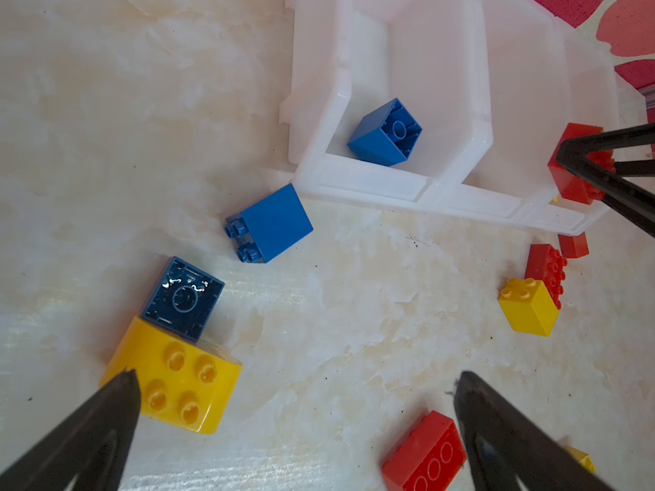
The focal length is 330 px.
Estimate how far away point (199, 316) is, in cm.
17.9
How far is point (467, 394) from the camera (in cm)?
8.8
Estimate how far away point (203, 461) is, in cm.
18.8
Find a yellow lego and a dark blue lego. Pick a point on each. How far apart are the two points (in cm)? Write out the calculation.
Yellow lego: pixel (188, 380), depth ≈ 15.5 cm
Dark blue lego: pixel (184, 297), depth ≈ 17.9 cm
Gap across the image ≈ 3.2 cm
Depth gap = 17.9 − 15.5 = 2.4 cm
Total distance = √(gap across the image² + depth gap²) = √(3.2² + 2.4²) = 4.0 cm
